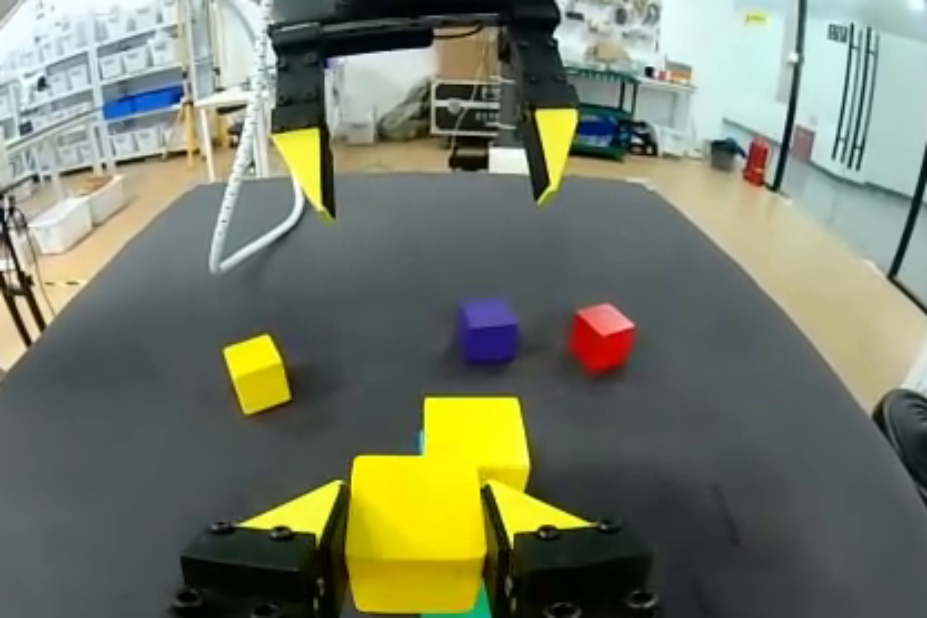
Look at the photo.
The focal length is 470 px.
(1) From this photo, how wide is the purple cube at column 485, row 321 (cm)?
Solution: 4 centimetres
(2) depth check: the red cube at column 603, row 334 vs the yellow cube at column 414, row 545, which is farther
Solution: the red cube
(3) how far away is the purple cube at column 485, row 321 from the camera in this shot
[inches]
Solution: 11 inches
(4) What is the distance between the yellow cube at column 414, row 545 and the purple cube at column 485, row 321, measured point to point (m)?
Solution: 0.21 metres
